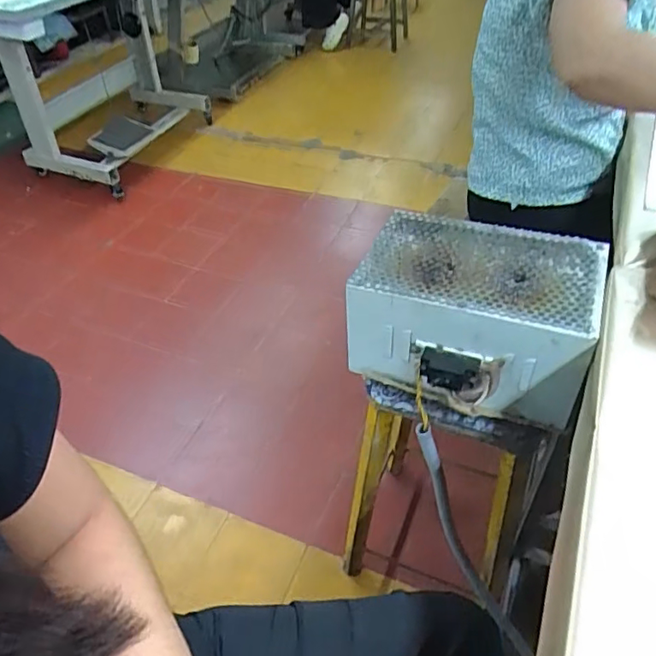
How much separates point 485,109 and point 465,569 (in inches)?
31.40

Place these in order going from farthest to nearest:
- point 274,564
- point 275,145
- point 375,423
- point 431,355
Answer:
point 275,145
point 274,564
point 375,423
point 431,355

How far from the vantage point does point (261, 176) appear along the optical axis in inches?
95.98

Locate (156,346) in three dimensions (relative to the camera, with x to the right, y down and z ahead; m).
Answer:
(-0.523, 0.058, 1.657)

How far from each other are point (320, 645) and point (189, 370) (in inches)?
43.93

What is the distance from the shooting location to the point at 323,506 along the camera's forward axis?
1236mm

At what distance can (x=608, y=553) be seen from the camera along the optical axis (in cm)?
51.6

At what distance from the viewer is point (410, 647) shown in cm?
55.2

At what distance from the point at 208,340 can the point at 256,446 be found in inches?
17.67

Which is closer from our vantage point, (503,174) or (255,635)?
(255,635)

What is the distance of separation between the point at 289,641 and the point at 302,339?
116.7cm

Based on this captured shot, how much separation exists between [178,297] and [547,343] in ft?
4.58

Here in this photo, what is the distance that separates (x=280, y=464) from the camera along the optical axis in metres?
1.32

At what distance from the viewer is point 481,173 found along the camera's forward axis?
102.9 centimetres

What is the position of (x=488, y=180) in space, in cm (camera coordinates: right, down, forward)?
(29.6, -27.3, 102.3)

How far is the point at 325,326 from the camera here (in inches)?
66.44

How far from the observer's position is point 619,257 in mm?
712

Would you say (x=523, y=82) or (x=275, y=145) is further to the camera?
(x=275, y=145)

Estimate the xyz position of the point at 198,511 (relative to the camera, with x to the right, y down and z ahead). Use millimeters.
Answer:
(-296, 421, 1249)

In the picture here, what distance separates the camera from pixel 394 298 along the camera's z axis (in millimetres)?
687

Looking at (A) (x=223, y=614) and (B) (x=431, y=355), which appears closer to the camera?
(A) (x=223, y=614)

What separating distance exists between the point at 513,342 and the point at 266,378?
1.03 m

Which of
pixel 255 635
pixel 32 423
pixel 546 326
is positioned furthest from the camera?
pixel 546 326
